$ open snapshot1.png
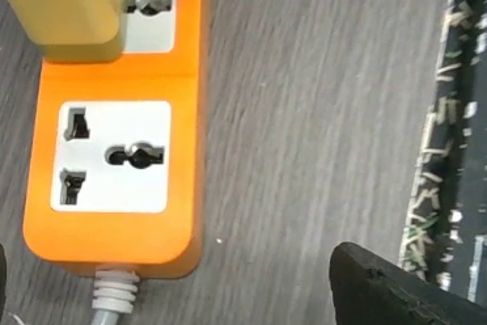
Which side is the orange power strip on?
left

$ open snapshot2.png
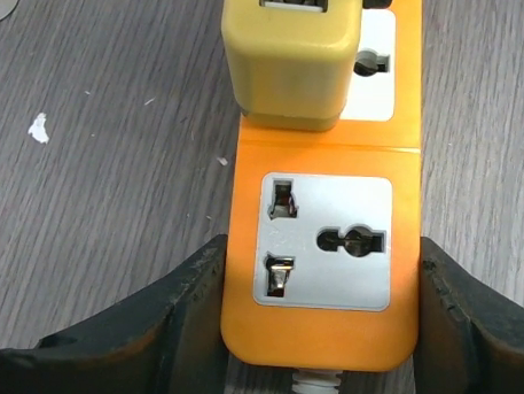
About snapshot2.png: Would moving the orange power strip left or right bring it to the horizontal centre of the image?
left

